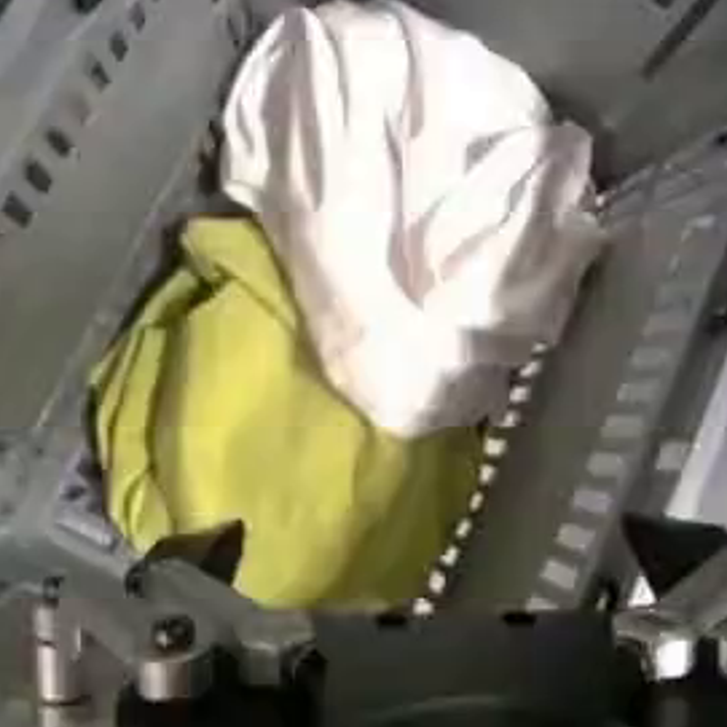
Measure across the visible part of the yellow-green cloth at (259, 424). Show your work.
Physical size ≈ 21.1 cm
Edge pixels: (122, 337), (446, 543)
Apparent size = √((446 - 122)² + (543 - 337)²) = 384 px
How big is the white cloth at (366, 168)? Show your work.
Physical size ≈ 22.7 cm
Edge pixels: (247, 54), (547, 342)
Apparent size = √((547 - 247)² + (342 - 54)²) = 416 px
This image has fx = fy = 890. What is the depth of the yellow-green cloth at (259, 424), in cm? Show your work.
Depth = focal length · physical size / apparent size = 890 · 21.1 / 384 = 48.9 cm
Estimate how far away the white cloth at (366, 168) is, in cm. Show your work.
Depth = focal length · physical size / apparent size = 890 · 22.7 / 416 = 48.6 cm
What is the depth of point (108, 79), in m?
0.40
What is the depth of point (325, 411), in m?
0.47
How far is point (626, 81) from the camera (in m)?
0.48
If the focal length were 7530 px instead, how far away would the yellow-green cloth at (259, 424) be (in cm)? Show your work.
Depth = focal length · physical size / apparent size = 7530 · 21.1 / 384 = 413.8 cm
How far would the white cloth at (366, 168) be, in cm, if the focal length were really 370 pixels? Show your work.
Depth = focal length · physical size / apparent size = 370 · 22.7 / 416 = 20.2 cm
